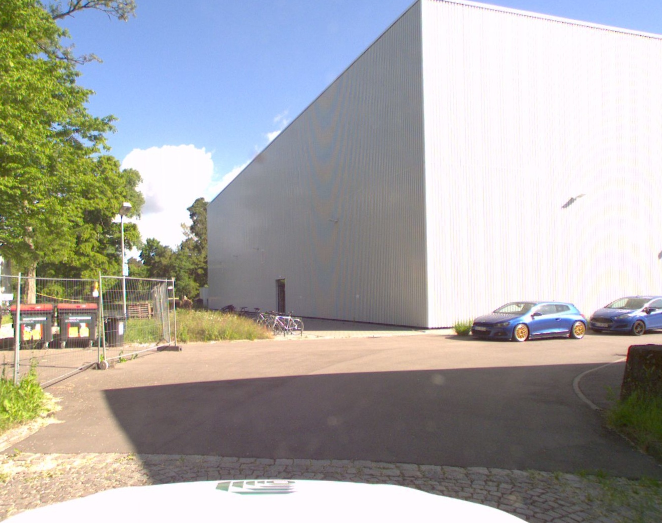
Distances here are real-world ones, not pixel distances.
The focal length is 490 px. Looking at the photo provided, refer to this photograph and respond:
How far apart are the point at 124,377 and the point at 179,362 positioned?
189cm

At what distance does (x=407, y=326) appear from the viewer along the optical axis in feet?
77.0

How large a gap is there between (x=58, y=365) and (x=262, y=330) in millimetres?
9054

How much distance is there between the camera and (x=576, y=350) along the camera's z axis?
1531cm

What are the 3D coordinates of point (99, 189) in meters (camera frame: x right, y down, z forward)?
(-7.93, -2.45, 15.78)

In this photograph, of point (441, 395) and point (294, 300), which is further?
point (294, 300)

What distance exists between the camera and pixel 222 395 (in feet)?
23.3

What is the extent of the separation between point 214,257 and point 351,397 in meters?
57.8

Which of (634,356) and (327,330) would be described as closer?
(634,356)

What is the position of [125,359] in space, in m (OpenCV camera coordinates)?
(-4.96, 2.32, 10.99)

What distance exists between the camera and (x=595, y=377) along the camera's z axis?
10224mm

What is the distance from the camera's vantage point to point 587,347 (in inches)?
639

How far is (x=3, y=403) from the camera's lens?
220 inches

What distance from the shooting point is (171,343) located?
44.3ft

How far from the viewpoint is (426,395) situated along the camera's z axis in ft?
25.2

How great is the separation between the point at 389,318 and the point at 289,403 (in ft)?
60.3

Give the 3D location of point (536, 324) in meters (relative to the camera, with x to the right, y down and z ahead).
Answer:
(6.77, 2.15, 17.86)

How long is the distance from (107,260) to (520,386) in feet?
166

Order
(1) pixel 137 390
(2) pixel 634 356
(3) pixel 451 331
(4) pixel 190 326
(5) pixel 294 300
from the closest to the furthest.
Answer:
(2) pixel 634 356 < (1) pixel 137 390 < (4) pixel 190 326 < (3) pixel 451 331 < (5) pixel 294 300

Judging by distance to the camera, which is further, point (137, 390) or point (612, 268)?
point (612, 268)

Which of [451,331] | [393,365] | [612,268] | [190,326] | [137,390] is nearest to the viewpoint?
[137,390]

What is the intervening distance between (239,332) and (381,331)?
656 cm

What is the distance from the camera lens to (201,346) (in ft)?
47.6
